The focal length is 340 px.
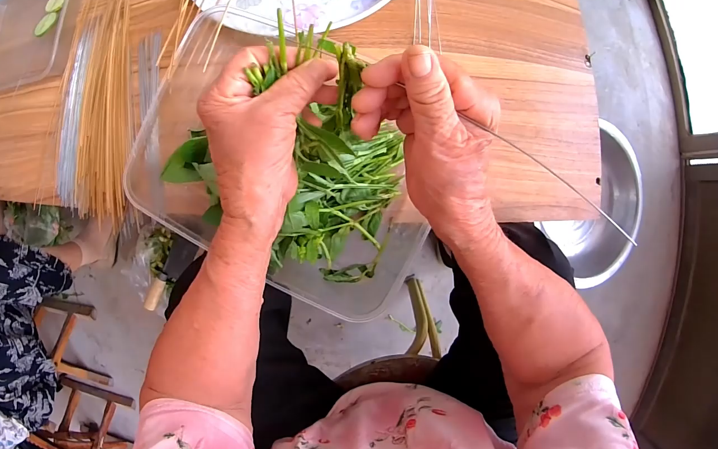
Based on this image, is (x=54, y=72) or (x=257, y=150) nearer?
(x=257, y=150)

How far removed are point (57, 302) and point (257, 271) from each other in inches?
38.81

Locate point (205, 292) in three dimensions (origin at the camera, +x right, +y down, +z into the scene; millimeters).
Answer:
(-104, 50, 220)

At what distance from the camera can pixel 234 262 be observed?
21.6 cm

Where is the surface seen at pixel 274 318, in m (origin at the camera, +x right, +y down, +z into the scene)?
(-0.099, 0.115, 0.399)

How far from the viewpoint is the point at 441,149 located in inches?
7.09

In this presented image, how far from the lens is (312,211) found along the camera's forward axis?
38.6cm

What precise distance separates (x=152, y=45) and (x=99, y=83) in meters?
0.11

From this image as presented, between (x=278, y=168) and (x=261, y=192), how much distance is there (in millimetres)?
18

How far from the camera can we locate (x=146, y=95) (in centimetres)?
39.4

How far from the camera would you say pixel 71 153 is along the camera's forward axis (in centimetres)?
39.9

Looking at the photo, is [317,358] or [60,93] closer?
[60,93]

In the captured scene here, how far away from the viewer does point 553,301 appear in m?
0.23

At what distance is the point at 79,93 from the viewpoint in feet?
1.26

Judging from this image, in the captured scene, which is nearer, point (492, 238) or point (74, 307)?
point (492, 238)

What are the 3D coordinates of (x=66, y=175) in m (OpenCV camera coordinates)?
(-0.470, -0.067, 0.404)

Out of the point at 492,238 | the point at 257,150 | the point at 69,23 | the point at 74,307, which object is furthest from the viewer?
the point at 74,307

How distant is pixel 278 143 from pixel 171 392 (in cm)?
21.3

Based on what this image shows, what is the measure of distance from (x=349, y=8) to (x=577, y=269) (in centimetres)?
82.1

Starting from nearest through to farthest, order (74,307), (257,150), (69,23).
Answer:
(257,150) < (69,23) < (74,307)

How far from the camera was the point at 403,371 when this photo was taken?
0.47m

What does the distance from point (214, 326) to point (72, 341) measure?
0.99 m

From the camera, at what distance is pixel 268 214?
0.692 ft
